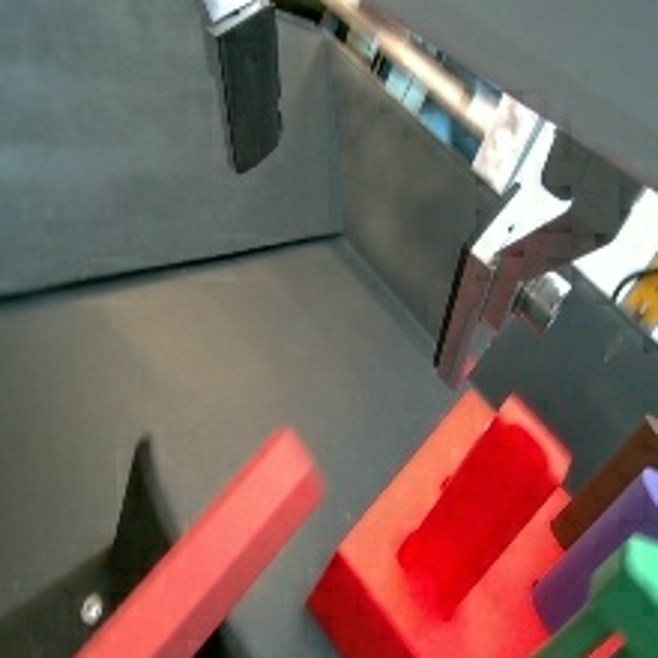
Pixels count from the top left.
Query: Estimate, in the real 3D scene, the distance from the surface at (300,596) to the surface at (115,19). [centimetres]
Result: ~38.4 cm
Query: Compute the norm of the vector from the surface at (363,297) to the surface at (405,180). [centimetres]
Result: ~12.7 cm
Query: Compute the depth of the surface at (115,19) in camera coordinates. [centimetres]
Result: ~39.9 cm
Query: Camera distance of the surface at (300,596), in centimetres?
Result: ~30.1 cm
